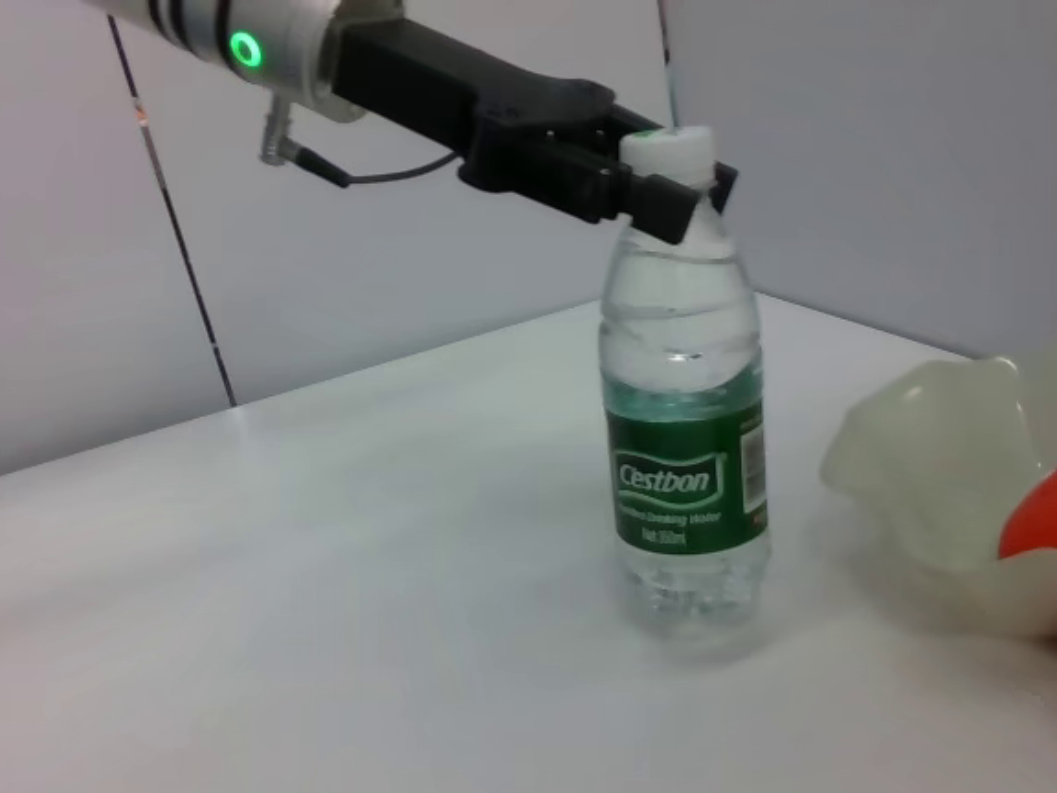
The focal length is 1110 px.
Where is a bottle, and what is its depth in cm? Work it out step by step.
Location: (681, 316)
Edges: (608, 423), (762, 413)
Size in pixels = sqrt((762 - 608)**2 + (423 - 413)**2) = 154 px
True size ~ 5.9 cm
Depth = focal length * true size / size in pixels = 1110 * 5.9 / 154 = 42.5 cm
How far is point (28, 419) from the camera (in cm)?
80.6
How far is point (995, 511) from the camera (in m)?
0.488
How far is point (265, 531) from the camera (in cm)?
62.5
